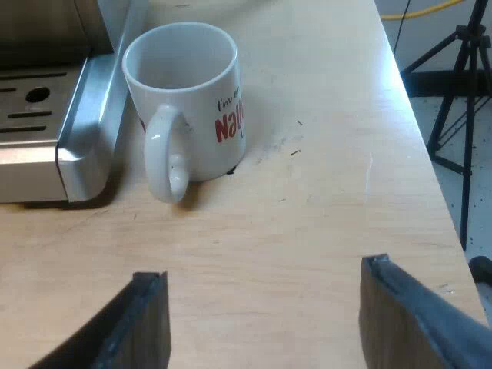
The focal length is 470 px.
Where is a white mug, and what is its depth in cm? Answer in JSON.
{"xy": [188, 104], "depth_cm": 31.5}
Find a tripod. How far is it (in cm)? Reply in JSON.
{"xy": [470, 100], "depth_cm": 116.5}
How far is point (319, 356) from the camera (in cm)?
28.9
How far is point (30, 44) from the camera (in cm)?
41.0
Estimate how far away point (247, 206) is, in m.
0.36
